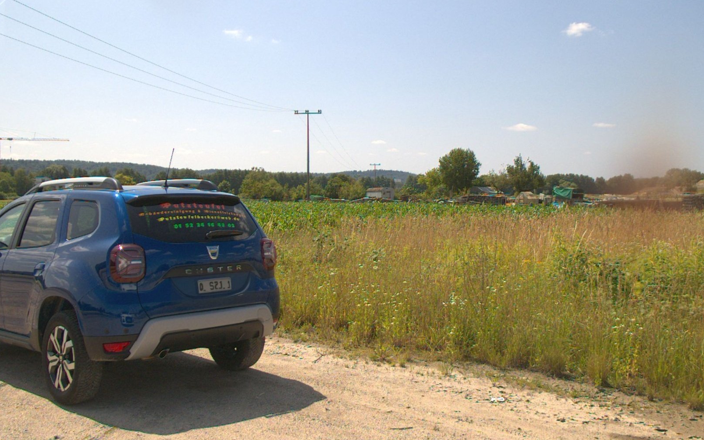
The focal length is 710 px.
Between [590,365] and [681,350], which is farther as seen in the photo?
[590,365]

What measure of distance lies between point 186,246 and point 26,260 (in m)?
1.62

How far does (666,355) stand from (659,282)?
45.7 inches

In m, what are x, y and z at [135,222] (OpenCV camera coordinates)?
(-1.55, 0.02, 5.08)

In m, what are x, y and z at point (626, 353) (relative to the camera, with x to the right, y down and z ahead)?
(2.43, 1.13, 6.30)

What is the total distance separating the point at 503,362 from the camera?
6.69 m

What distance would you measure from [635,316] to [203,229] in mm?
4112

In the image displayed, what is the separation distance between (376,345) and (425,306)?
0.67 m

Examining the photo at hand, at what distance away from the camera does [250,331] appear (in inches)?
217

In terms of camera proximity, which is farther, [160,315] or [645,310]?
[645,310]

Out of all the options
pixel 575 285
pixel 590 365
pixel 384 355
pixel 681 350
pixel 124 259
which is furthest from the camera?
pixel 575 285

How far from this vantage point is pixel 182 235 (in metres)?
5.35

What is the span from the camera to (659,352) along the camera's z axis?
19.6 feet

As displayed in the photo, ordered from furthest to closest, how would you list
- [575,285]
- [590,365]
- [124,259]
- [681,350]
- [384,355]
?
1. [575,285]
2. [384,355]
3. [590,365]
4. [681,350]
5. [124,259]

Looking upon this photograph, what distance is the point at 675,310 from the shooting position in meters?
6.61

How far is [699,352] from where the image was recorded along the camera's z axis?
19.4ft

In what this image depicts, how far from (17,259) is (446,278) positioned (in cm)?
426

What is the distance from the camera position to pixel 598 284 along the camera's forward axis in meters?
7.79

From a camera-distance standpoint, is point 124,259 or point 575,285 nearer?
point 124,259

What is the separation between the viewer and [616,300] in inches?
289

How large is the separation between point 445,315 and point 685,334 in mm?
2367

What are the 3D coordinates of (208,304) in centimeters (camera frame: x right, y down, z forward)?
(-109, 61, 537)

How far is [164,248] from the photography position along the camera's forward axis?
5.20 m
